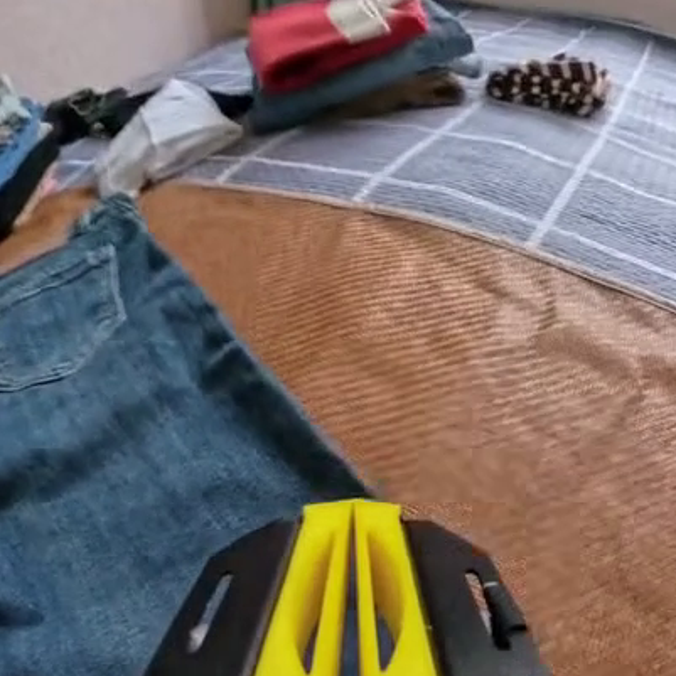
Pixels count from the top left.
the point at 113,155–the point at 17,186 distance (mm): 219
camera depth of the point at 113,155 (mm): 866
the point at 348,213 depth estimate (mm): 624
front-most of the point at 619,181, the point at 304,302: point at 304,302
nearer the camera, the point at 417,112 or the point at 139,469: point at 139,469
distance camera to the point at 17,186 (mm): 872
